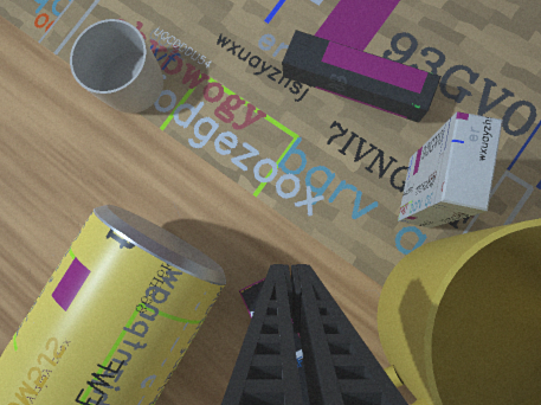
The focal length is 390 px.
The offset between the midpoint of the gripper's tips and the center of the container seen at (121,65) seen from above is 6.3 inches.
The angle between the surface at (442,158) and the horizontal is 90°.
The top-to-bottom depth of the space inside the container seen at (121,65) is 1.2 inches.
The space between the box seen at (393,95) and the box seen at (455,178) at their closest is 0.9 inches.
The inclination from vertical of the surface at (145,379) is 32°.
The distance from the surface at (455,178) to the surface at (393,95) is 3.1 inches.
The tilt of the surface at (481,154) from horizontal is 0°.
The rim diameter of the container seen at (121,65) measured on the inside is 1.7 inches.
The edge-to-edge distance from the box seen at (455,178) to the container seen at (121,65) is 6.2 inches.
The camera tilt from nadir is 10°.
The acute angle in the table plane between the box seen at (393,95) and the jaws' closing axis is 23°.
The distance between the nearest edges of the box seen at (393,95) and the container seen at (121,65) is 2.9 inches.
